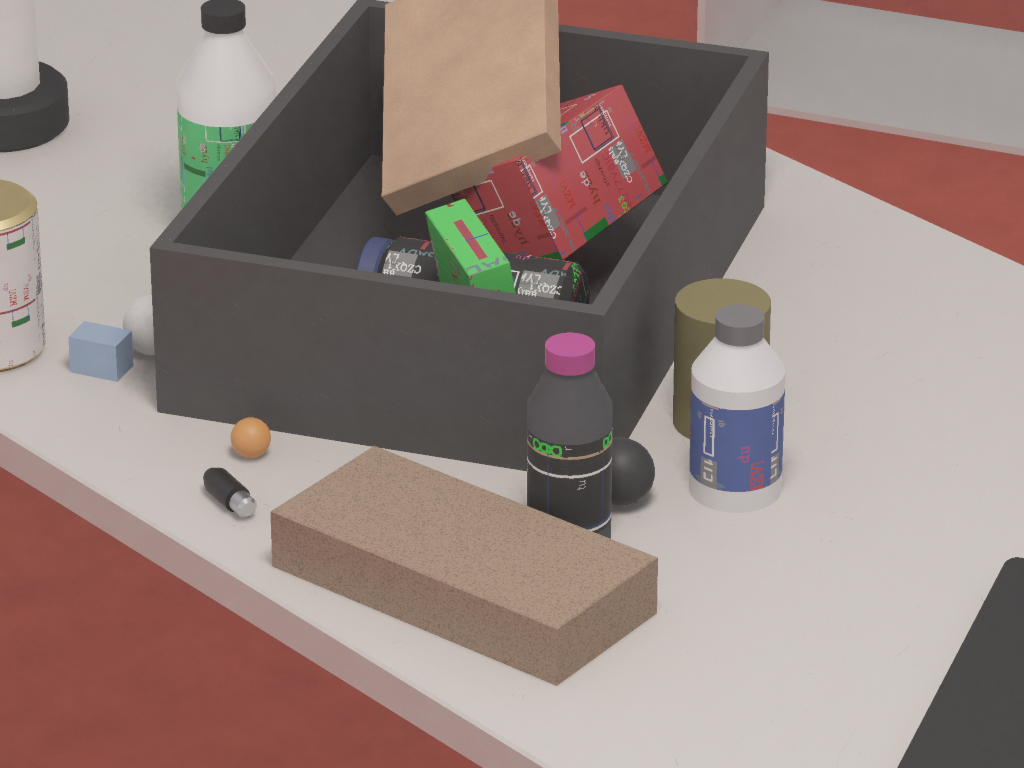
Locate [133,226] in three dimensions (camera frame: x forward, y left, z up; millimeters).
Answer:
(3064, 264, 110)

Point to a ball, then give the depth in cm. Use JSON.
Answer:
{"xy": [630, 472], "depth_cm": 270.6}

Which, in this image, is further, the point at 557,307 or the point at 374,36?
the point at 374,36

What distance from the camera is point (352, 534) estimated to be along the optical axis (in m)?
2.625

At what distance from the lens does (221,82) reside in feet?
9.665

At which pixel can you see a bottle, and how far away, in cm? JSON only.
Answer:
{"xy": [570, 437], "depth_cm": 263.5}

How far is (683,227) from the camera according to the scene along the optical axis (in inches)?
112.75

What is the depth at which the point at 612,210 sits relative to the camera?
2927 millimetres

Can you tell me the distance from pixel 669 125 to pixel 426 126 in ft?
0.725

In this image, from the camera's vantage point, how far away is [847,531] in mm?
2706

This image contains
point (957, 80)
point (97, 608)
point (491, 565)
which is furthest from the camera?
point (957, 80)

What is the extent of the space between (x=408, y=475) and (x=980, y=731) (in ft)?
1.337

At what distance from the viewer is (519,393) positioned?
274.4 cm

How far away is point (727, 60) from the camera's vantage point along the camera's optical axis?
9.941 ft

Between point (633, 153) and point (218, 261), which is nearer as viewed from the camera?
point (218, 261)

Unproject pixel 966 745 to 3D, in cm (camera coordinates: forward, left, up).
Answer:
(248.0, -25.7, -20.4)

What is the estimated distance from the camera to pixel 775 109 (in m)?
4.639

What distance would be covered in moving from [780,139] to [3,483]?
1022mm

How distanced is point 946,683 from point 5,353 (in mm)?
700
